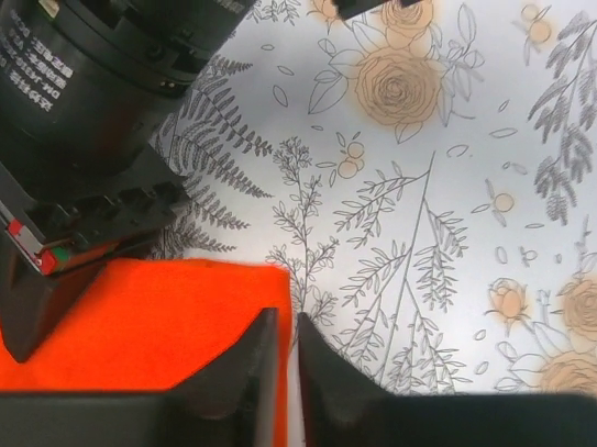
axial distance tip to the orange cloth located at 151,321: 0.018 metres
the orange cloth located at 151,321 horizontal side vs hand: left
